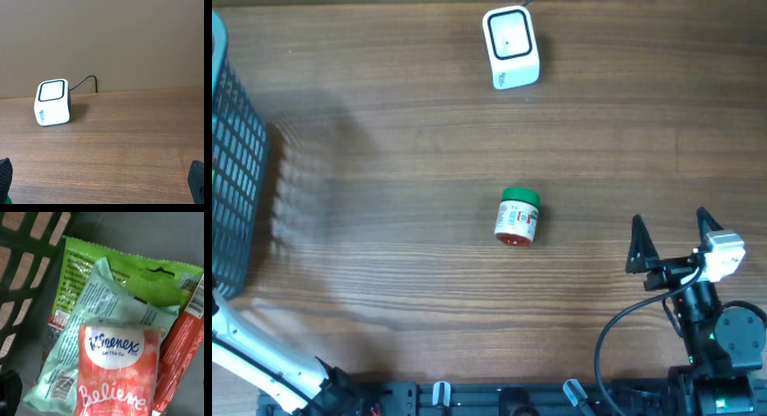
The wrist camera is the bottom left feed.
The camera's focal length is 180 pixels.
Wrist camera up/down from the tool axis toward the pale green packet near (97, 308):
up
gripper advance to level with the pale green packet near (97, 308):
2 in
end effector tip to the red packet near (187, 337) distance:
3 in
